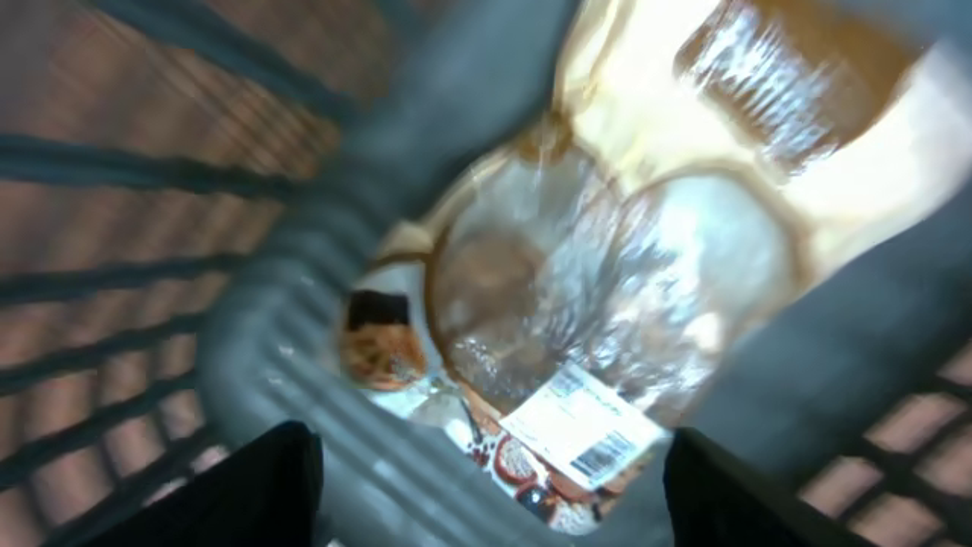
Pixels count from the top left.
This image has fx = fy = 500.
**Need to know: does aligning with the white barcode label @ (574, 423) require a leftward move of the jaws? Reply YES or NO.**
NO

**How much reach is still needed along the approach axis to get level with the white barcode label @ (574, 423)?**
About 7.2 centimeters

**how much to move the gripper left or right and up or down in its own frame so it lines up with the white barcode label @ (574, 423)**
3.4 centimeters to the right and 6.0 centimeters down

